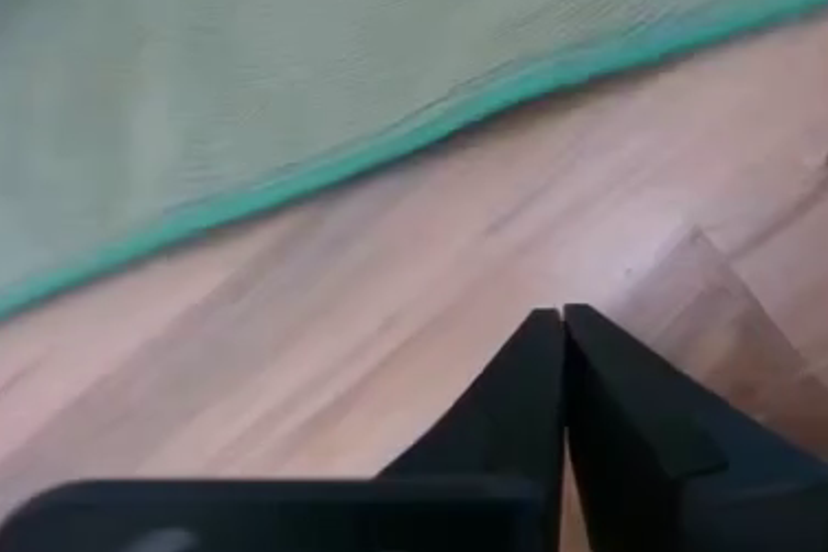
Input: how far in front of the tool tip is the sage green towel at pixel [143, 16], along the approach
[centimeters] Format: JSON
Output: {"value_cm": 8}
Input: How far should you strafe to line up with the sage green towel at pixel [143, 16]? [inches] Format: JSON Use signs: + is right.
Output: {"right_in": -4}
